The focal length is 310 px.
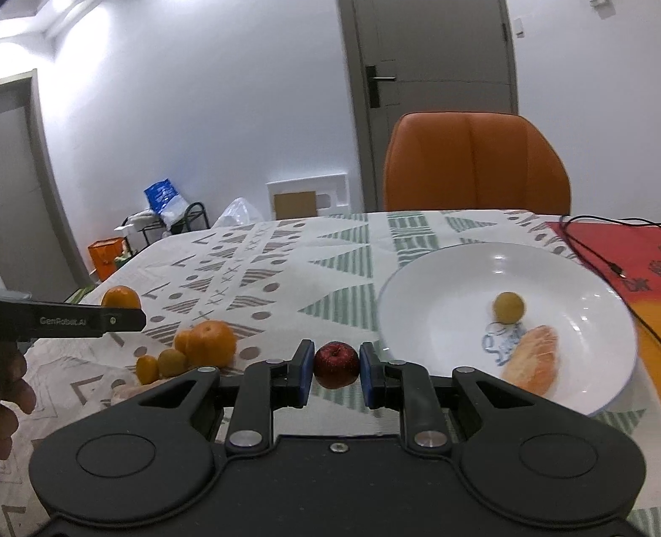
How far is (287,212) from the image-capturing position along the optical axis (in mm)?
1778

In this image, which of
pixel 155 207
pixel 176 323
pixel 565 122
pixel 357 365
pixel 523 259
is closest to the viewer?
pixel 357 365

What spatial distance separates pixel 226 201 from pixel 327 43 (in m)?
1.120

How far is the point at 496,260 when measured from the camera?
273mm

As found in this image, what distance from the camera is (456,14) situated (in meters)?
1.130

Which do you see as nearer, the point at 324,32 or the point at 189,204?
the point at 324,32

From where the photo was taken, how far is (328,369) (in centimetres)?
11.9

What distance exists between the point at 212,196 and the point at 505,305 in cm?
193.3

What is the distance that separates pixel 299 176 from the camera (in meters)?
1.732

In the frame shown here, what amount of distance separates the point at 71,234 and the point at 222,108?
5.840 feet

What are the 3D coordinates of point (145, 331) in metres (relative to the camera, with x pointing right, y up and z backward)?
(-0.200, -0.067, -0.294)

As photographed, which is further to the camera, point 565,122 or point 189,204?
point 189,204

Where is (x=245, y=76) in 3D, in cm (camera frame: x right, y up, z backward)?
(-48.2, 107.7, -148.4)

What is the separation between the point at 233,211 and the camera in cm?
167.3

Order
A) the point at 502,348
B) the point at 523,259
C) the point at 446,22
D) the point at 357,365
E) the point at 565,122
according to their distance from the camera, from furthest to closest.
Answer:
the point at 446,22, the point at 565,122, the point at 523,259, the point at 502,348, the point at 357,365

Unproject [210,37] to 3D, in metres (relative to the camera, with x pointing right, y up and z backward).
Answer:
(-0.710, 1.350, -1.374)

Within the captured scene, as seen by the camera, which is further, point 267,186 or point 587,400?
point 267,186

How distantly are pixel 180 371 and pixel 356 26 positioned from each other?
170.5 cm

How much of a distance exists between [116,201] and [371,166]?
192.1 centimetres

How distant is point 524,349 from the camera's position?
0.619 feet

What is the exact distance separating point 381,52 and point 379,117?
0.361 metres

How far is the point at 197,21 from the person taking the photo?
1.321 meters

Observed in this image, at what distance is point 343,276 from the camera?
1.107ft
